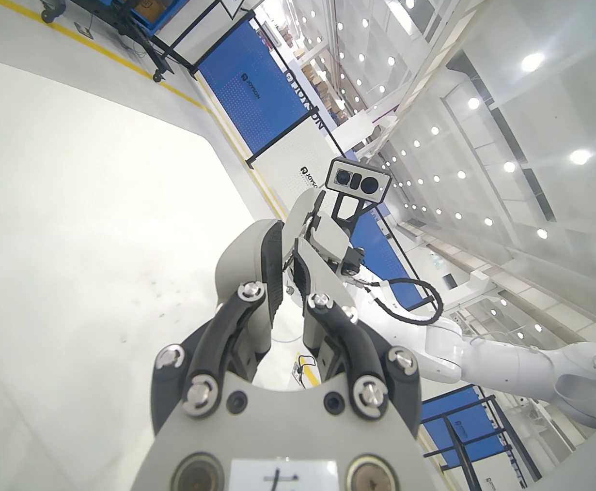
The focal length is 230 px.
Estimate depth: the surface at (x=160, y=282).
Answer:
approx. 1 foot
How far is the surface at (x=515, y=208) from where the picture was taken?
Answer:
approx. 17 feet
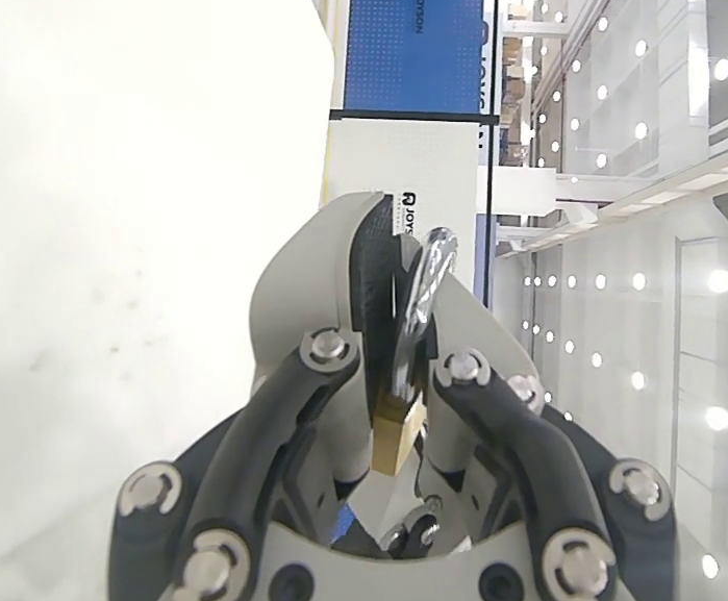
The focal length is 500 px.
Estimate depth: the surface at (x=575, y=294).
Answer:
approx. 31 feet
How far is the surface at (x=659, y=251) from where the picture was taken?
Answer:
approx. 26 feet
